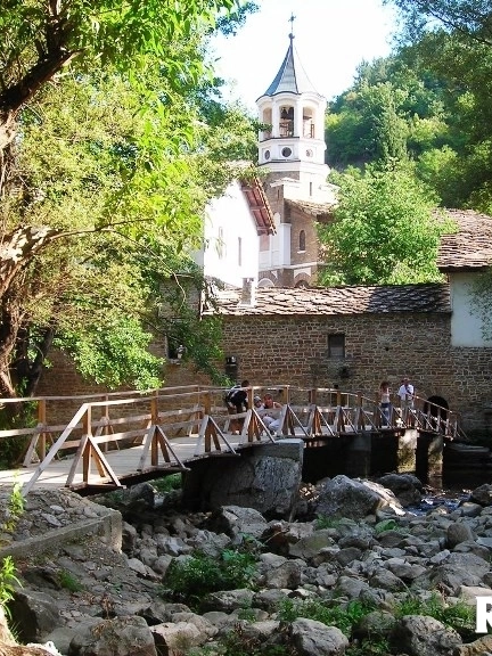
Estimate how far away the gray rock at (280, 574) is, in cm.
947.7
